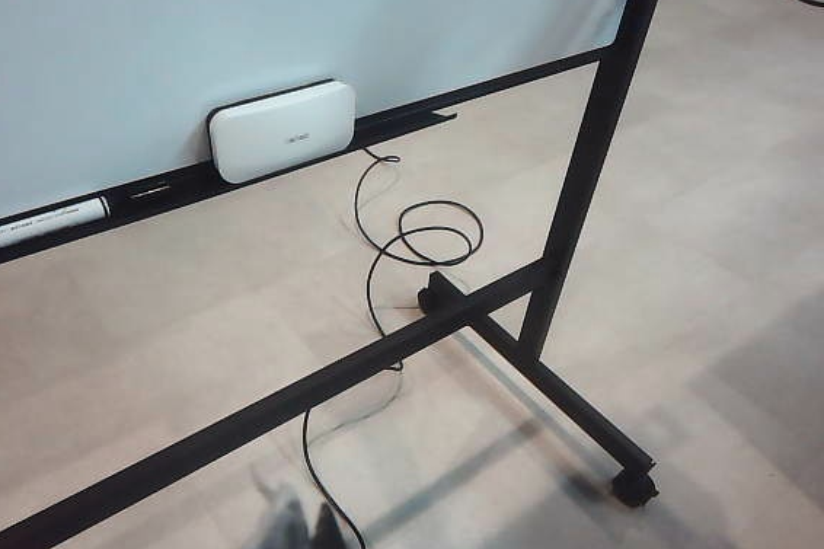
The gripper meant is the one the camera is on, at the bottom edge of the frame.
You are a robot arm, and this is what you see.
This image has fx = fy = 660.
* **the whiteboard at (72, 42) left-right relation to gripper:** Left
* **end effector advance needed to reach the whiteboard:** 15.1 inches
